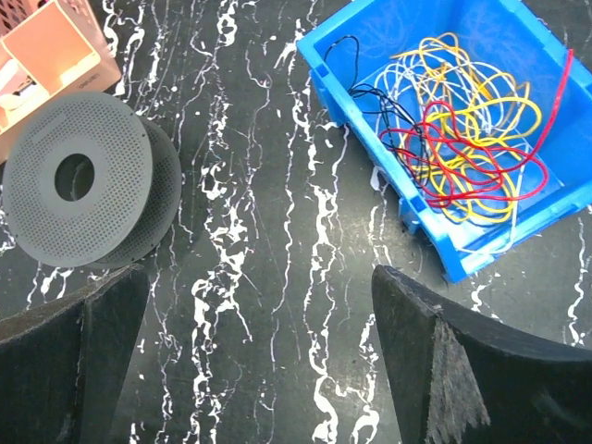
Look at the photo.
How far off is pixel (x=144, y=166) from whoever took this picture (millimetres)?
410 mm.
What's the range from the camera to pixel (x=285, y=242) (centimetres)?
43.5 cm.
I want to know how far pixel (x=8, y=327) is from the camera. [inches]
3.3 in.
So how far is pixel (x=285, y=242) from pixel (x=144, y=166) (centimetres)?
16.8 cm.
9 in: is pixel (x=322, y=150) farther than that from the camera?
Yes.
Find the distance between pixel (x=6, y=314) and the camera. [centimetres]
50.4 cm.
